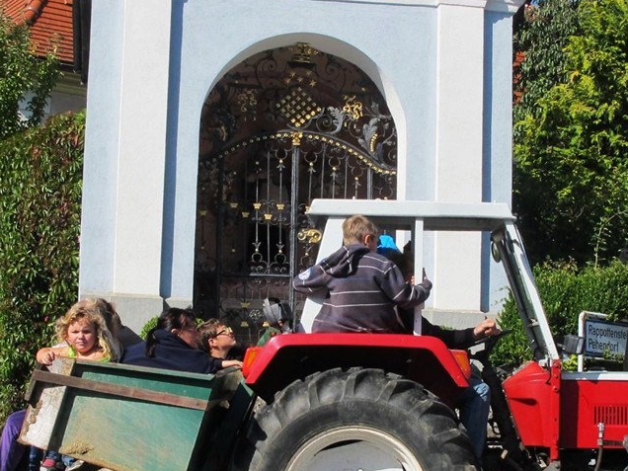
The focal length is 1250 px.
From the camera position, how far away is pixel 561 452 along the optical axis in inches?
258

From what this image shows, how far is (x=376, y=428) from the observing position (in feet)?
19.4

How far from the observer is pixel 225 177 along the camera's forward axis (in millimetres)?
13087

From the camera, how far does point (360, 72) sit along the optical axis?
1360 centimetres

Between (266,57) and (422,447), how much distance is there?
8283 millimetres

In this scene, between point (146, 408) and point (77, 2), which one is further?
point (77, 2)

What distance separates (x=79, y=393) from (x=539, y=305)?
2433 mm

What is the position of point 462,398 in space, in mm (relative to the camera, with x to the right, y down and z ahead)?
(762, 836, 6414)

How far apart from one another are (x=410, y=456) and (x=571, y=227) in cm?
1006

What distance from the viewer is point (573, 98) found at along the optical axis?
19302 millimetres

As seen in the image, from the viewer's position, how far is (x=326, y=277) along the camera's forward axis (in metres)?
6.33

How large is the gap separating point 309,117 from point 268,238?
148 centimetres

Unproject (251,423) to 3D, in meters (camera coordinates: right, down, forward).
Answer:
(-0.31, 0.91, 6.06)

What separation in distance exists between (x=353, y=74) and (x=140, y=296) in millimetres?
3595

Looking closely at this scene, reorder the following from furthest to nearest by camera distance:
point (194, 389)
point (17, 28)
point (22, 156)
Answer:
1. point (17, 28)
2. point (22, 156)
3. point (194, 389)

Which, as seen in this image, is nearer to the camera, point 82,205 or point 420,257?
point 420,257

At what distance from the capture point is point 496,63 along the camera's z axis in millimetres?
13271

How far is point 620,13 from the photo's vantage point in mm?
19941

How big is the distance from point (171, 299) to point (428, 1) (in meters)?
4.14

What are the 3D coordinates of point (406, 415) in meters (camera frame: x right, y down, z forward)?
(0.44, 0.85, 5.93)

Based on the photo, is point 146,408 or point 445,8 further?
point 445,8

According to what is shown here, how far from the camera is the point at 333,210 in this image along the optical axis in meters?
6.73

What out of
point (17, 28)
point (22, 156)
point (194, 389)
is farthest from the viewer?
point (17, 28)
